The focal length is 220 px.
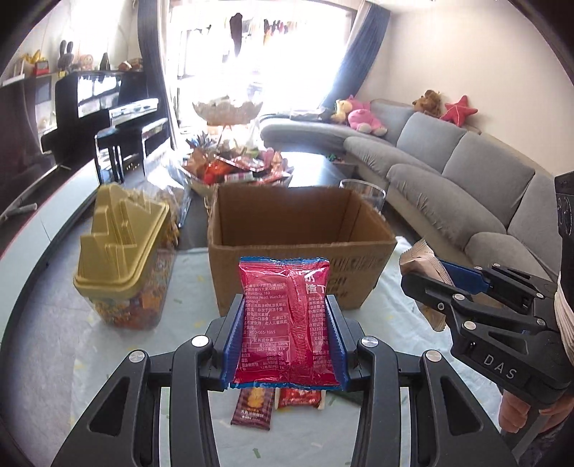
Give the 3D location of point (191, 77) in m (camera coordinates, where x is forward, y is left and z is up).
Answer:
(2.823, 1.660, 2.970)

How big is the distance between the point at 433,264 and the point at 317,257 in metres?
0.131

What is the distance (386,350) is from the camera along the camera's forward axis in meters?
0.067

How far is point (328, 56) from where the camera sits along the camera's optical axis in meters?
2.475

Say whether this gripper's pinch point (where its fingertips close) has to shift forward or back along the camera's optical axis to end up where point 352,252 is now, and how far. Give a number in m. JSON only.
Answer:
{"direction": "forward", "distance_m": 0.116}

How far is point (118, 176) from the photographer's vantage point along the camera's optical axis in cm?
156.3

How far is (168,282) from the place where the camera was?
1.141 feet

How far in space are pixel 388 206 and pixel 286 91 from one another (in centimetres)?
329.4

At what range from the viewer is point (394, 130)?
182.2 cm

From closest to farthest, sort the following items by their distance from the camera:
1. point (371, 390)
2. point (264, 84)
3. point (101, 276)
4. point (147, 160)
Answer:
1. point (371, 390)
2. point (101, 276)
3. point (147, 160)
4. point (264, 84)

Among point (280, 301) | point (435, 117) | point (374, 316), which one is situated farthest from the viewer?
point (435, 117)

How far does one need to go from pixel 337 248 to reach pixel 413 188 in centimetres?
104.3

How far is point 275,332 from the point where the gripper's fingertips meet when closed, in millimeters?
32

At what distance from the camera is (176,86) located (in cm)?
278.5

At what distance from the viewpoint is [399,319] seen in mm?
334

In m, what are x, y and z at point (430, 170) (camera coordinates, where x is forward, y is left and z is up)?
(1.306, -1.080, 0.543)

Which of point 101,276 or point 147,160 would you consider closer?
point 101,276

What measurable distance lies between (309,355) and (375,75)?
3177 mm

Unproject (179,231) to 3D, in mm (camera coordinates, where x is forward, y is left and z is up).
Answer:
(468, 243, 30)

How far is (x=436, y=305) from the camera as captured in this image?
0.357 ft

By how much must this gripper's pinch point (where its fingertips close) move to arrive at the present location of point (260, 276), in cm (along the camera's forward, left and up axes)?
(-1.3, 1.3, 1.7)

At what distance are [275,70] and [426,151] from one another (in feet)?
10.286

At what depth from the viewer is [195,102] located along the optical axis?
1.435 ft

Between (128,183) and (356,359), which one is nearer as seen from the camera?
(356,359)

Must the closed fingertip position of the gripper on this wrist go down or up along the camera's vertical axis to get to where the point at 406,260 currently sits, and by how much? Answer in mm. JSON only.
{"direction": "up", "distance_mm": 23}

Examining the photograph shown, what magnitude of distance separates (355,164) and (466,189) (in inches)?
35.86
